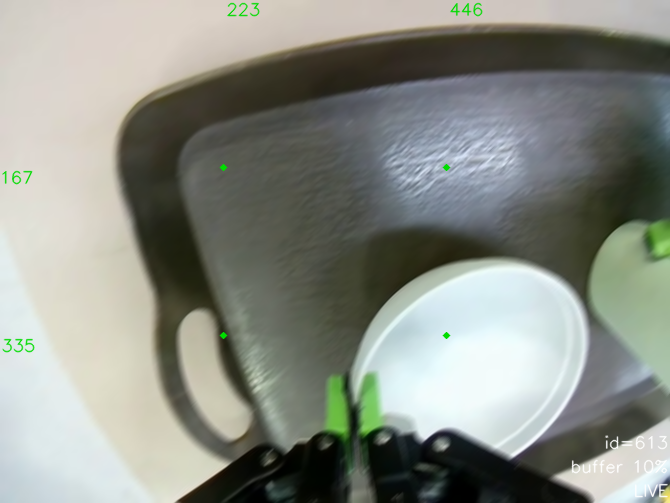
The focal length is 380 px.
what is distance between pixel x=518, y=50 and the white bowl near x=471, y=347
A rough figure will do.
15 centimeters.

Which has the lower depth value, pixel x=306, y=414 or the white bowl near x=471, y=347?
The white bowl near x=471, y=347.

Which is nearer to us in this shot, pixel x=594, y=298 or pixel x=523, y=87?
Pixel x=523, y=87.

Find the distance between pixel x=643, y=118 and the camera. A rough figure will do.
17 centimeters.

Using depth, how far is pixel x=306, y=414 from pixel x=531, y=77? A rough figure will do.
22 centimeters.

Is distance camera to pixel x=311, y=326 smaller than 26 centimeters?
Yes.

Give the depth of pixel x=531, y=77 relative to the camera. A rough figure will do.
15 centimeters.

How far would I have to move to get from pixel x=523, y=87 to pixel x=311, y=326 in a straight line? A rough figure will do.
16 centimeters.

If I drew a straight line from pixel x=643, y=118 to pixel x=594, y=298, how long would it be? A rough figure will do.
12 centimeters.

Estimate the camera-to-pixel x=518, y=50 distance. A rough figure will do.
15 centimeters.

